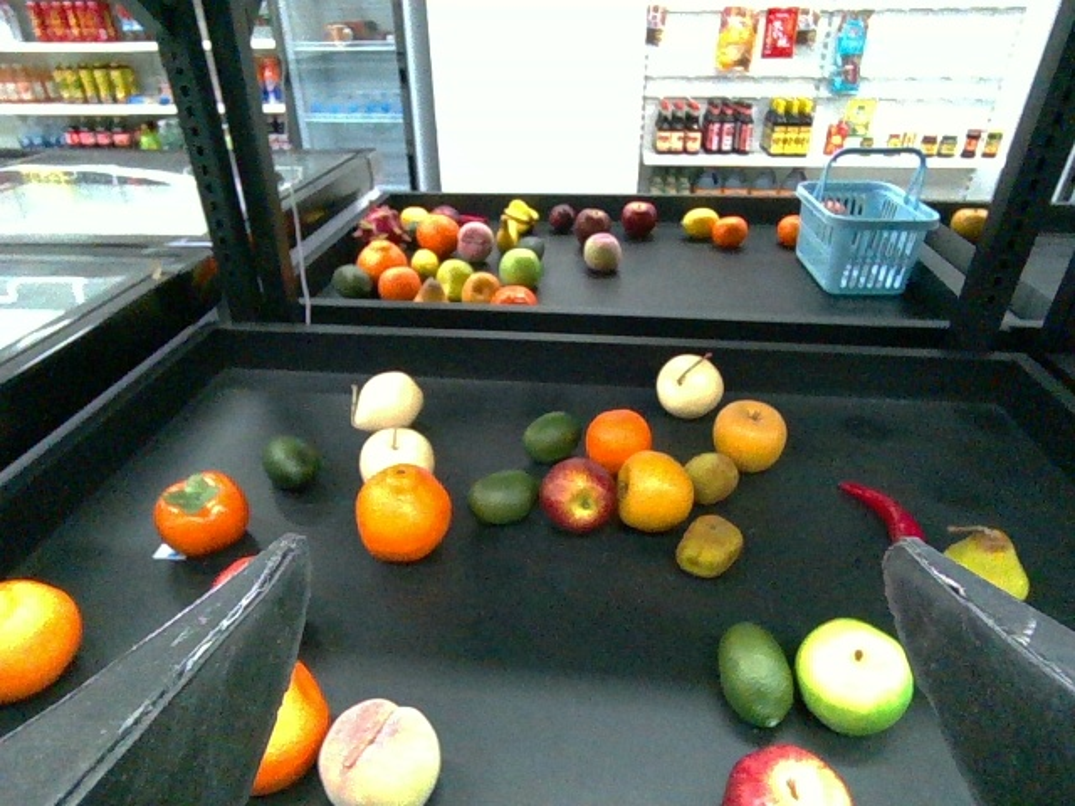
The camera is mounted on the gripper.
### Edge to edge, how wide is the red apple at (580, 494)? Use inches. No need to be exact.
3 in.

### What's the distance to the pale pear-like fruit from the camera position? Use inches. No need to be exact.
34 in.

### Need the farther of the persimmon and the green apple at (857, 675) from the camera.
The persimmon.

